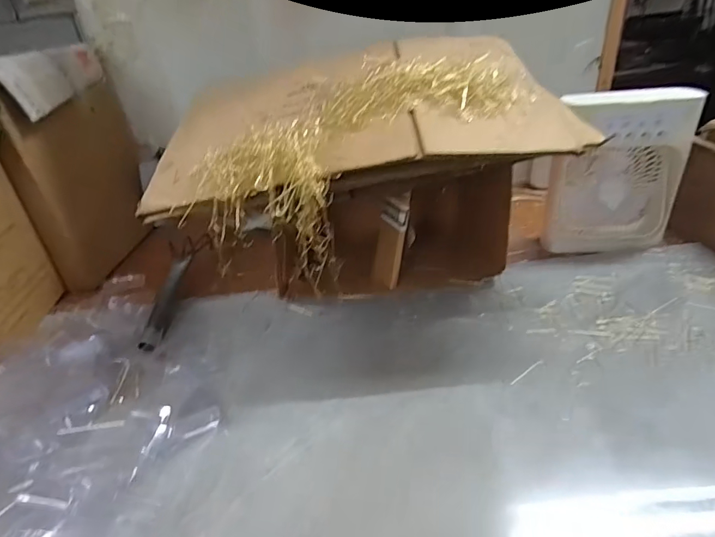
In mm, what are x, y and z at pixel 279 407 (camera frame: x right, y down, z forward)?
(-92, 164, 515)

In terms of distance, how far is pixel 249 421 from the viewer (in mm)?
503

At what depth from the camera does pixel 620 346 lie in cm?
55.7

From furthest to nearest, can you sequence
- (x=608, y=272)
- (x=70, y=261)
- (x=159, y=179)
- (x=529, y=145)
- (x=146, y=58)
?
(x=146, y=58), (x=70, y=261), (x=608, y=272), (x=159, y=179), (x=529, y=145)

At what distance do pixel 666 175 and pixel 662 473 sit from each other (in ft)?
1.64

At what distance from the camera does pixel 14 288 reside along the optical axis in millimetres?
668

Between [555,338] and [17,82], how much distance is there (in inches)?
34.50

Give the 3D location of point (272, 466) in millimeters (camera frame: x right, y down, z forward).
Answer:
(-88, 204, 451)

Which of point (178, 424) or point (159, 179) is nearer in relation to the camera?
point (178, 424)

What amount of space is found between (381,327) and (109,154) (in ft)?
2.30

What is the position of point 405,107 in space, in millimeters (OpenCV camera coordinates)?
(59, -197, 536)

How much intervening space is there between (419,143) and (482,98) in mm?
130

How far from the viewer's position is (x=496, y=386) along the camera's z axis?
51.1cm

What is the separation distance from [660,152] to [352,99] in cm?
51.8

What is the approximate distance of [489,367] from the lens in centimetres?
54.7

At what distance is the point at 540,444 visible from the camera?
45.0cm

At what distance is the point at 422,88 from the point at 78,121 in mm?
667

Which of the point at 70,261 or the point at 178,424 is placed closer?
the point at 178,424

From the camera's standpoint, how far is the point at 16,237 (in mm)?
683

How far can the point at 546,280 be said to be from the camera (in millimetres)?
695

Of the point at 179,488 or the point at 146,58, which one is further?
the point at 146,58

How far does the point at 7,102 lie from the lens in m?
0.66

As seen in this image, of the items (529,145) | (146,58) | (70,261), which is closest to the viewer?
(529,145)
